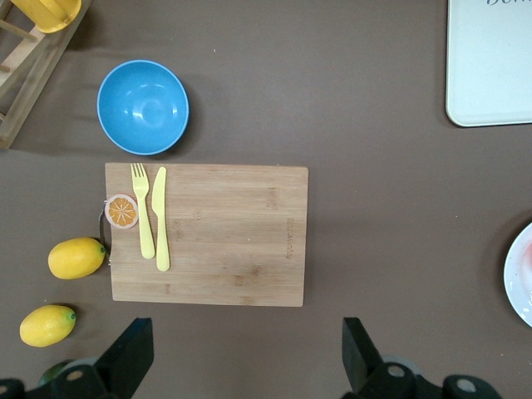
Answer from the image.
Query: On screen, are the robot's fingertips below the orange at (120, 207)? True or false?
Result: true
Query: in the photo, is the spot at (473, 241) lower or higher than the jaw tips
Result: higher
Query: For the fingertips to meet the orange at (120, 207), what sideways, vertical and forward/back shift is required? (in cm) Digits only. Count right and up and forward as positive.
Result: (-23.2, 2.3, 36.4)
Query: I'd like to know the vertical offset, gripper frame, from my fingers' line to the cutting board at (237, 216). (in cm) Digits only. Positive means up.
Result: 0.9
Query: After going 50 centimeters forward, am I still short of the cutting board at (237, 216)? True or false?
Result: false
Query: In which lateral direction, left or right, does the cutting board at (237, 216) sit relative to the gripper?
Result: left
